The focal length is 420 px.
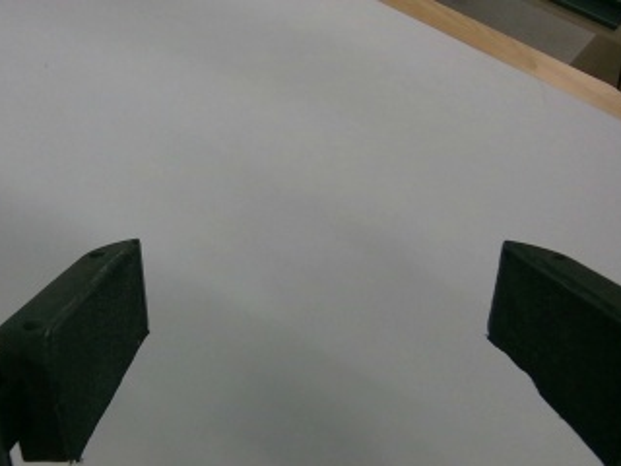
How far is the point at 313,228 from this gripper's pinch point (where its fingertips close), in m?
0.078

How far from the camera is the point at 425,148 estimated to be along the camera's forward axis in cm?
24.2

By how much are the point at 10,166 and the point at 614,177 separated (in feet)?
1.090

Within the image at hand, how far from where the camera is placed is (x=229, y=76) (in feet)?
0.761

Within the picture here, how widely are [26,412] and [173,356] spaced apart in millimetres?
85

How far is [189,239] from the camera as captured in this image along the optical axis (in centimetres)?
17.0

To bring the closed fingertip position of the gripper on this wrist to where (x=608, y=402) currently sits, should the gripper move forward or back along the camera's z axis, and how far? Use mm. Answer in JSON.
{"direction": "back", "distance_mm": 40}

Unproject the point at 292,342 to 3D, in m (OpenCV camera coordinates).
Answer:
(-0.007, 0.041, 0.158)

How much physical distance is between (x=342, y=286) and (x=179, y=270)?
0.219 feet

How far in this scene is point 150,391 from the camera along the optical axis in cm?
13.5

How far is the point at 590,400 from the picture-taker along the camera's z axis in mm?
76

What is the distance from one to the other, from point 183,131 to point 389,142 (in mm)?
111

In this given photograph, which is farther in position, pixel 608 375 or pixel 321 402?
pixel 321 402

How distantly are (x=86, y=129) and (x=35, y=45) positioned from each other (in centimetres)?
6.5

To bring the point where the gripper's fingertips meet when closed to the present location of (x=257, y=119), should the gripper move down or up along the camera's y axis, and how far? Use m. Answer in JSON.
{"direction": "up", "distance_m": 0.066}

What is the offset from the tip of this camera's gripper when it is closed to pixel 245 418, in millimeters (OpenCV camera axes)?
(-23, 55, 27)

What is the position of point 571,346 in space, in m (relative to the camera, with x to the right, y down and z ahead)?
(0.047, 0.020, 0.079)

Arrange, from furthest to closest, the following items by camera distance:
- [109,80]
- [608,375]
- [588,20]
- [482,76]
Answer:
[588,20] → [482,76] → [109,80] → [608,375]

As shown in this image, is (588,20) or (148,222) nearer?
(148,222)

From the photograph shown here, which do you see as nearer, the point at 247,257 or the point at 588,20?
the point at 247,257

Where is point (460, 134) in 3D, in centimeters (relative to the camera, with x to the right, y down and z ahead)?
(8.9, -5.9, 25.8)

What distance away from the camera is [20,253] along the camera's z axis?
147 mm

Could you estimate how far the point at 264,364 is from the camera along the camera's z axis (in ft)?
0.495

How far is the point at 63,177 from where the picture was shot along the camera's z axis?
169 millimetres

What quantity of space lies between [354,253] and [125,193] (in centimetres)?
10.2

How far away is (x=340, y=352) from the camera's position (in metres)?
0.161

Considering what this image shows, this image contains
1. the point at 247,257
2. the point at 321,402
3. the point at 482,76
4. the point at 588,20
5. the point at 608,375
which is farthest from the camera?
the point at 588,20
